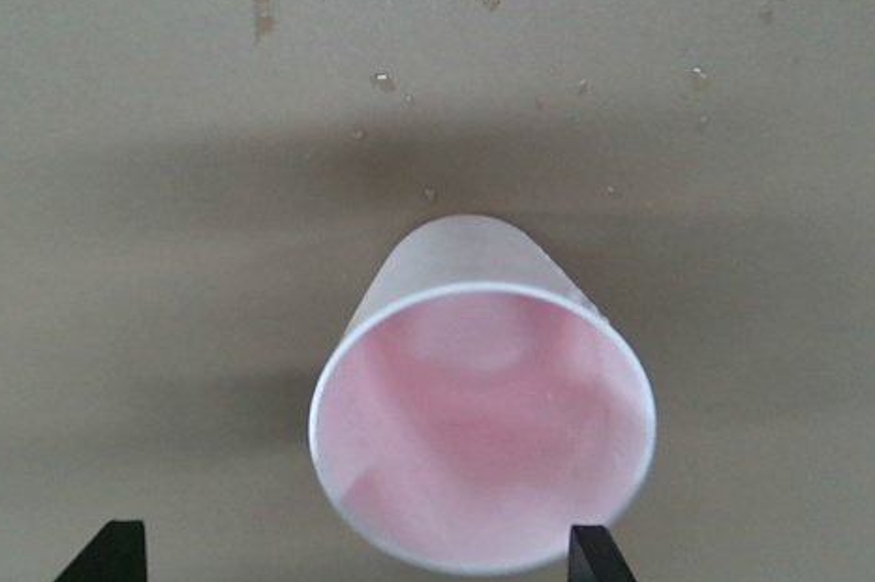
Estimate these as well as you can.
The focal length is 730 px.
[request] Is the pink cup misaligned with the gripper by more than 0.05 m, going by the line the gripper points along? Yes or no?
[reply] No
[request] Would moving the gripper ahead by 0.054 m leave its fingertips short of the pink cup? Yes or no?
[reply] No
